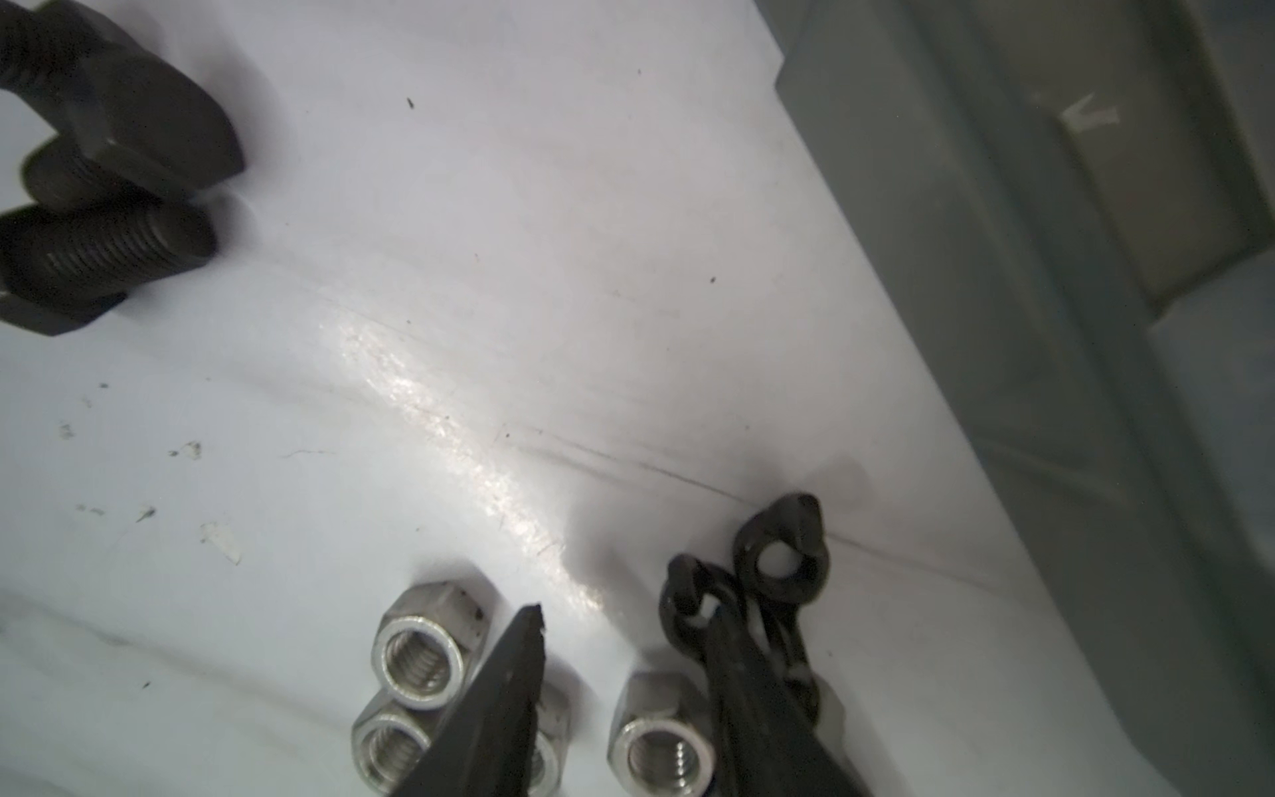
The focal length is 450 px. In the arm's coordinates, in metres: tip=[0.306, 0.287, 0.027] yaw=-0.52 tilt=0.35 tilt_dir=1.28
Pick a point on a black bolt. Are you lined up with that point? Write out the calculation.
Black bolt: at (126, 247)
Spot straight below the gripper: (633, 601)
Offset right in the image ≈ -0.107 m
Offset up in the image ≈ 0.078 m
Image right, in the arm's axes = (cos(yaw), sin(yaw)) = (cos(-0.52), sin(-0.52)) = (0.868, -0.497)
Image up, in the arm's axes = (-sin(yaw), cos(yaw)) = (0.497, 0.868)
Move = offset right · image right + offset up · image up = -0.107 · (0.868, -0.497) + 0.078 · (0.497, 0.868) = (-0.054, 0.121) m
New position = tip + move = (0.306, 0.287) + (-0.054, 0.121) = (0.252, 0.408) m
Length of the move = √((-0.054)² + 0.121²) = 0.133 m
Lined up (within 0.02 m)? 0.133 ≥ 0.02, so no
